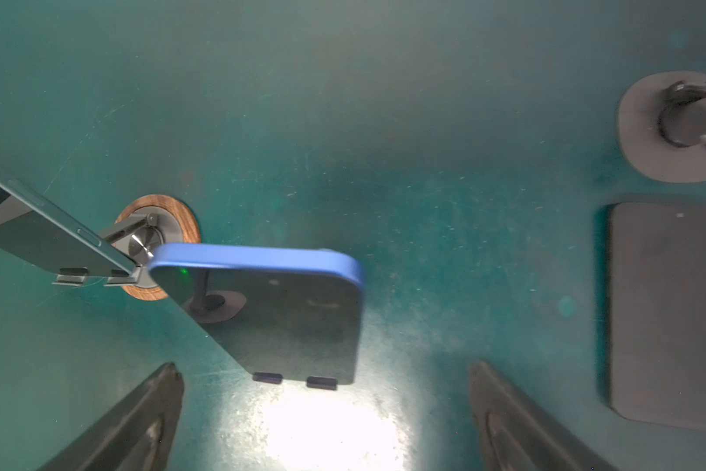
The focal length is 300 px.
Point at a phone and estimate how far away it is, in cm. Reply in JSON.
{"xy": [275, 302], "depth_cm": 10.5}
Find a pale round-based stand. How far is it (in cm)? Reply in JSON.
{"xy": [176, 229], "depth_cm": 27.6}
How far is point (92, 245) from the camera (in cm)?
18.1
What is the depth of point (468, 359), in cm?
23.5
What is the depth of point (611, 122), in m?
0.235
